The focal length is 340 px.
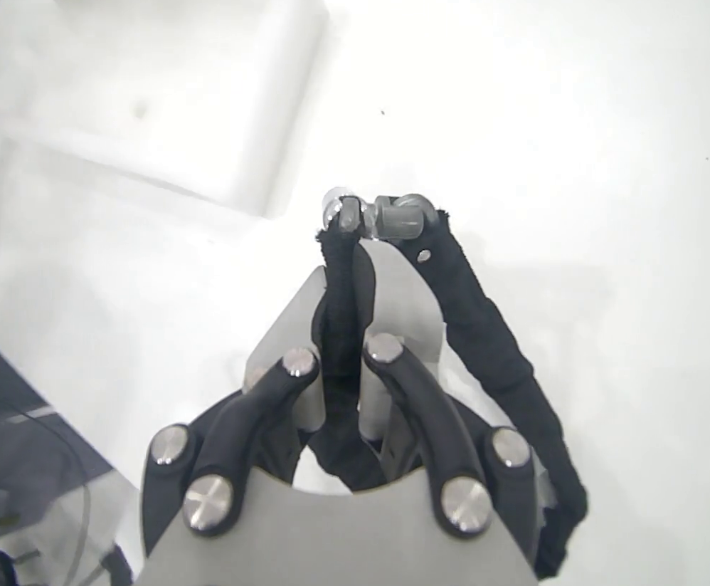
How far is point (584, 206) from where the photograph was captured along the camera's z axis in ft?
0.674

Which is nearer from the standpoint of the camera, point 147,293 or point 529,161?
point 529,161

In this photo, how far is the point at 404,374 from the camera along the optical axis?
8.0cm

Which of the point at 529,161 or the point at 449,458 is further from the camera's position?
the point at 529,161

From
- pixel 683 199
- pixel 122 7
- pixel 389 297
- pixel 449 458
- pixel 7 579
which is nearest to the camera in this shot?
pixel 449 458

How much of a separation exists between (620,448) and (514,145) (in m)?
0.199

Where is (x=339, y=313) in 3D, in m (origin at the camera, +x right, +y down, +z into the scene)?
(-0.005, 0.007, 0.115)

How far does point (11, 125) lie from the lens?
9.07 inches

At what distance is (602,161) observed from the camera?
0.201 metres

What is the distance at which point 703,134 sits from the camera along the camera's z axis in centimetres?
18.8

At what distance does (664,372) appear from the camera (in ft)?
0.663

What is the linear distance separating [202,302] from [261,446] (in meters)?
0.214

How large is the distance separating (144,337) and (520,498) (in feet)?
0.952

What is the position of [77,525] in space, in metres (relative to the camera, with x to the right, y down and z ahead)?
(-1.080, 0.910, 1.260)

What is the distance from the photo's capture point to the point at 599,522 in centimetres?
21.6

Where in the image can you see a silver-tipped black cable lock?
[506, 352]

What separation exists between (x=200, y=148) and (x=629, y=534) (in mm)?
383

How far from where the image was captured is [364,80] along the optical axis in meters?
0.227
